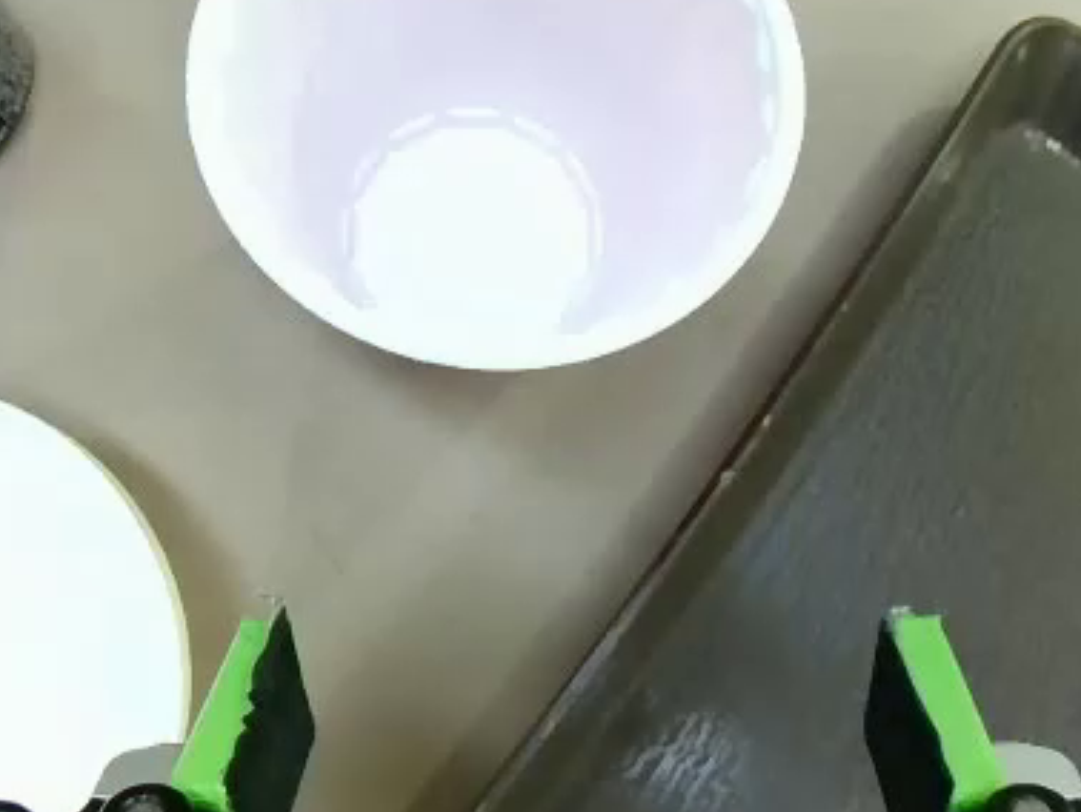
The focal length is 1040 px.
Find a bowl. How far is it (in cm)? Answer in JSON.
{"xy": [544, 152], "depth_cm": 26.4}
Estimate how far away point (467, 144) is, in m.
0.262
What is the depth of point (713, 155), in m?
0.185
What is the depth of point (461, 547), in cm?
24.6
